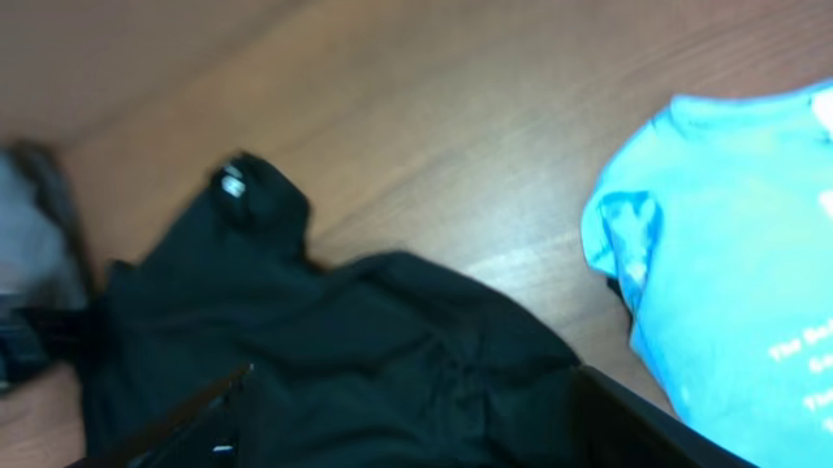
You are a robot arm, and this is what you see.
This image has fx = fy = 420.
If this photo were rotated 180 degrees, would the light blue tee located at (707, 221) end up left of centre?
Answer:
Yes
Is 'go left' good advice for getting the gripper to the light blue tee located at (707, 221), judging by the camera view?
Answer:
No
